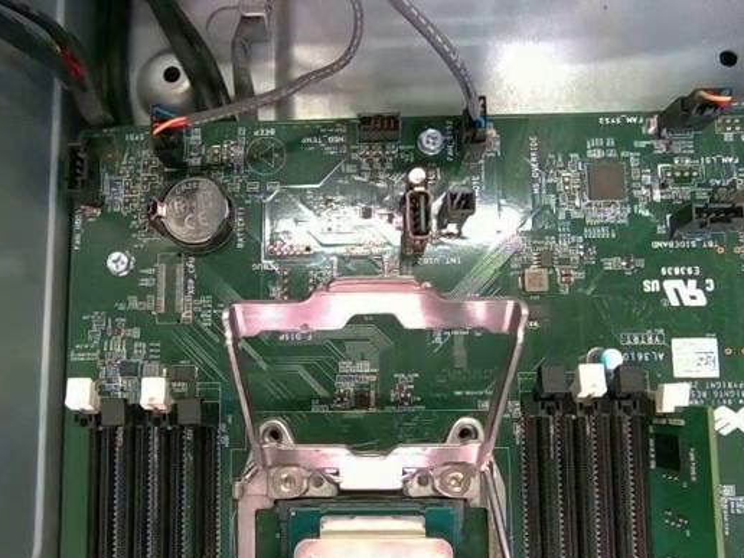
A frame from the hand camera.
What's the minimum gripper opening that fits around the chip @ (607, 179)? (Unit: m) 0.012m
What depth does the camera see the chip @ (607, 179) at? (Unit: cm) 16.9cm
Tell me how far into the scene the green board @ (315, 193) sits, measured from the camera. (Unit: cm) 17.3cm
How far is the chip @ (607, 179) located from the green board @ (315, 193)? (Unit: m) 0.087m
